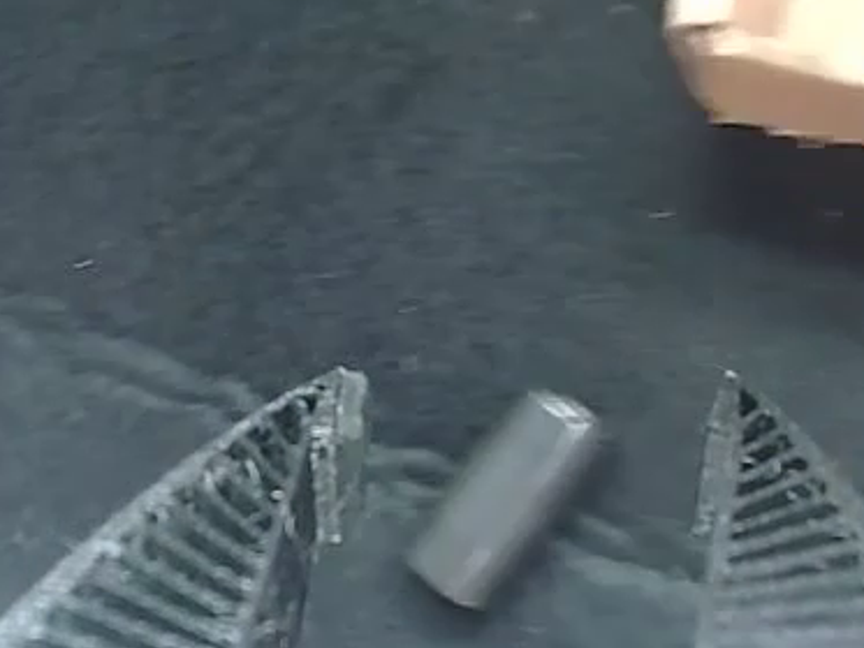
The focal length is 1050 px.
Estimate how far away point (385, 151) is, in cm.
20.6
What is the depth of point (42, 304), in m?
0.229
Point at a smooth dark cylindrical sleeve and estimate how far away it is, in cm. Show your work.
Pixel: (508, 498)
Opposite edges: (440, 593), (572, 400)
Apparent size = sqrt((572 - 440)^2 + (593 - 400)^2) = 234 px
Physical size: about 4.2 cm
Depth = focal length * physical size / apparent size = 1050 * 4.2 / 234 = 18.8 cm
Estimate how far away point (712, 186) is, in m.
0.181
